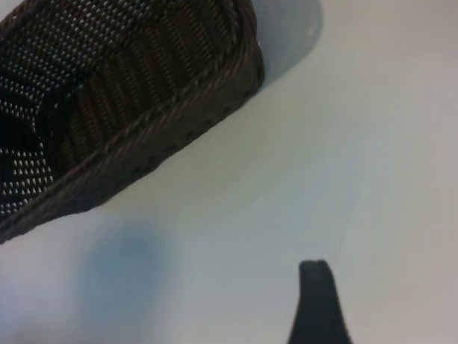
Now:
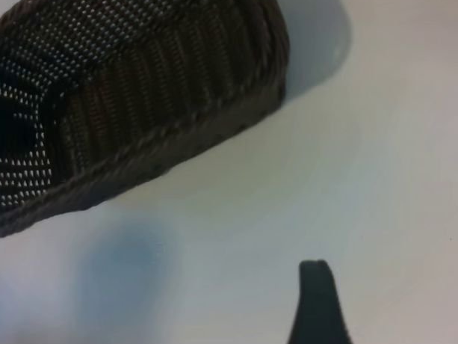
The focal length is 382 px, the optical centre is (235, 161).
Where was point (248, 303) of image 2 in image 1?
[248, 302]
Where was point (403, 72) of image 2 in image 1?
[399, 69]
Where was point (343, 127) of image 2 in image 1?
[340, 125]
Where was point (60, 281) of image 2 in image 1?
[61, 283]
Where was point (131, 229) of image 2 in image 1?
[131, 230]
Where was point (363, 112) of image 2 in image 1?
[359, 110]
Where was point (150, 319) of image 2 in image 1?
[151, 320]
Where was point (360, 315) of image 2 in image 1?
[359, 312]
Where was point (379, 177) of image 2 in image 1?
[376, 174]
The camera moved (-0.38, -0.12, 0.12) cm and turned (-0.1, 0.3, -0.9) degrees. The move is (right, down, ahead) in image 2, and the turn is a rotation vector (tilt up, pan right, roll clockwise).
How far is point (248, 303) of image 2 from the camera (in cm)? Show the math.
In image 1: (248, 302)
Lens distortion: small
With the camera's turn undone = (248, 302) rotated by (0.1, -0.3, 0.9) degrees = (244, 301)
Parallax in x = 244 - 248 = -4 px, too small to triangulate
Depth ≈ 31.0 cm
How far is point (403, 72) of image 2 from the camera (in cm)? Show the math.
In image 1: (399, 69)
Lens distortion: small
With the camera's turn undone = (399, 69) rotated by (0.1, -0.3, 0.9) degrees = (398, 71)
Parallax in x = 398 - 403 = -5 px, too small to triangulate
Depth ≈ 31.2 cm
